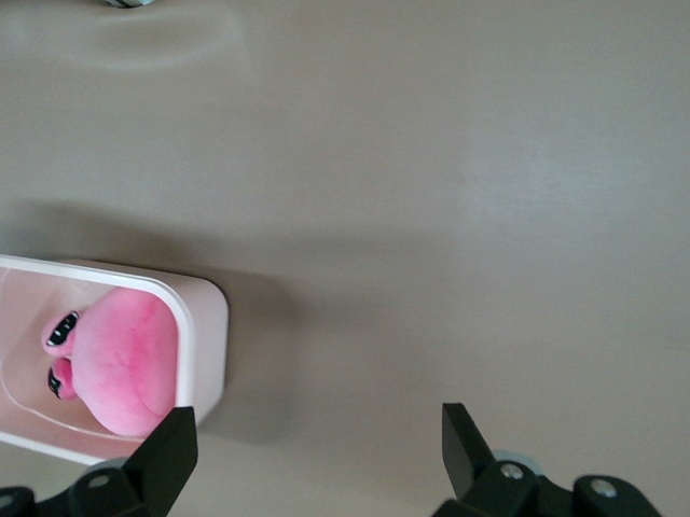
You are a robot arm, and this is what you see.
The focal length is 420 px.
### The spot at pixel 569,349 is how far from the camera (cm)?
49.6 cm

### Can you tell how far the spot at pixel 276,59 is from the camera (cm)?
52.8 cm

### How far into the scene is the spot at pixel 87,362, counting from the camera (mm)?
475 mm

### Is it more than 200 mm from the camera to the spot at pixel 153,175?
yes

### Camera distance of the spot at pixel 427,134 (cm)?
50.0 cm

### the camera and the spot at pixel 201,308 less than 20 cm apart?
no

